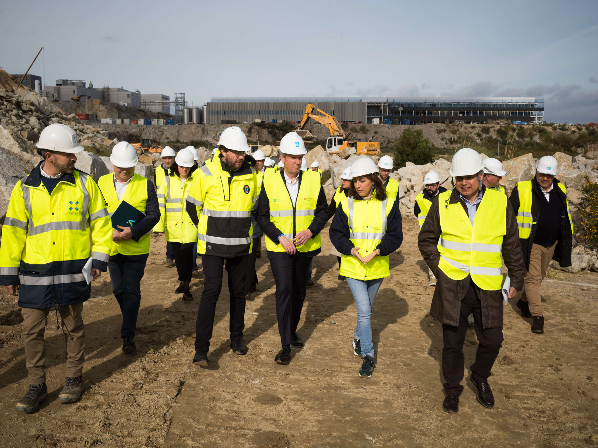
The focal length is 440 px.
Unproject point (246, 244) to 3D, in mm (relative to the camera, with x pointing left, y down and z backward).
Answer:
(531, 206, -4477)

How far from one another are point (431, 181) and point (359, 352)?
354 centimetres

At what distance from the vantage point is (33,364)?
3612mm

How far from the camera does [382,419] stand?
3.65 meters

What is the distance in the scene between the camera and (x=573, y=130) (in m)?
56.3

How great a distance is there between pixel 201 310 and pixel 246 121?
77.8 meters

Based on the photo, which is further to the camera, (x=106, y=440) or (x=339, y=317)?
(x=339, y=317)

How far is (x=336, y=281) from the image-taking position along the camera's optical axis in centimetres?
836

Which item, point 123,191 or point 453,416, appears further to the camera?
point 123,191

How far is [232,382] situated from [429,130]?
65.8 m

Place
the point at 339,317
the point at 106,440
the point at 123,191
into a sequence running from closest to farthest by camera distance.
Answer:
the point at 106,440
the point at 123,191
the point at 339,317

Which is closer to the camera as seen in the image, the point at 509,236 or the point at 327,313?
the point at 509,236

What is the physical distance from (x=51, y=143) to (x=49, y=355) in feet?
7.76

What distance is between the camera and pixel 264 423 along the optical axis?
355 cm

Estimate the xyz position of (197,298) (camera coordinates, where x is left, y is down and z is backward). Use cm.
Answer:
(156, 115, -688)

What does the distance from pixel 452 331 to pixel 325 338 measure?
2124 mm

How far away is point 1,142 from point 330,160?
17.1 m

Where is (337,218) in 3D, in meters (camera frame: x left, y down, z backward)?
(-0.39, -0.06, -4.45)

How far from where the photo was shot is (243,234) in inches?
176

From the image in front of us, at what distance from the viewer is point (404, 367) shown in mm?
4671

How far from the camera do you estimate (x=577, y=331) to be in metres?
5.76

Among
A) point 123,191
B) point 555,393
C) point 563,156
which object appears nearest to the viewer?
point 555,393

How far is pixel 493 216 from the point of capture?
11.6ft
